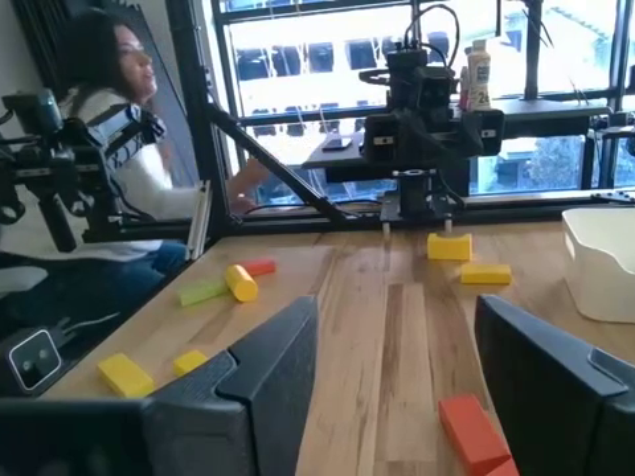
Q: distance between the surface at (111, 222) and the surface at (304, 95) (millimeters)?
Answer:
3040 mm
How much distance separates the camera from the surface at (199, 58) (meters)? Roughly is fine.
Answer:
0.72 m
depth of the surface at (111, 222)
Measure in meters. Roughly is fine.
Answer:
0.86 m
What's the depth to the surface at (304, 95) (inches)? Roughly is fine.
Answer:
144 in
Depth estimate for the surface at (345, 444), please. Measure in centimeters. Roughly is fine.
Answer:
31 cm
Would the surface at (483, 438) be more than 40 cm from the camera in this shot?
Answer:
No
